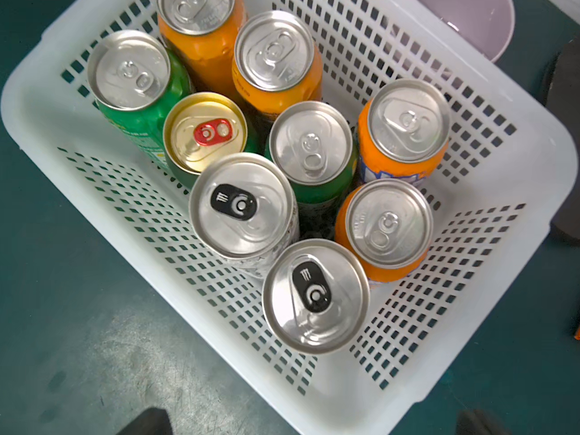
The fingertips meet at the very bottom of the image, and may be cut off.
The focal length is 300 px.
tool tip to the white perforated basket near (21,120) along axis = 6.6 inches.
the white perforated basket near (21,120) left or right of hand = Left.
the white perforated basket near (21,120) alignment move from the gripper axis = Left by 8.1 inches and up by 2.9 inches.
